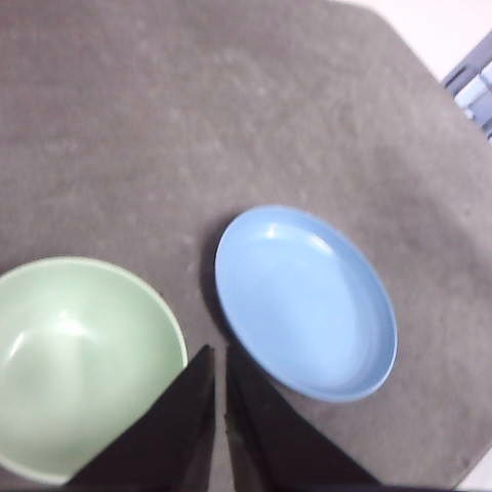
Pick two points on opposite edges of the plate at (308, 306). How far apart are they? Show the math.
Physical size ≈ 19.7 cm
Edge pixels: (232, 223), (380, 384)
Apparent size = √((380 - 232)² + (384 - 223)²) = 219 px
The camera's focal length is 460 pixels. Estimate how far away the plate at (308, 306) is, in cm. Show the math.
Depth = focal length × physical size / apparent size = 460 × 19.7 / 219 = 41.4 cm
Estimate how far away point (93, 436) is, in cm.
31.2
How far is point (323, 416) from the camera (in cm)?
40.0
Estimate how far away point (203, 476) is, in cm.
10.1
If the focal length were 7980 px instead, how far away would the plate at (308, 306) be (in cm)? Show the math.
Depth = focal length × physical size / apparent size = 7980 × 19.7 / 219 = 717.8 cm
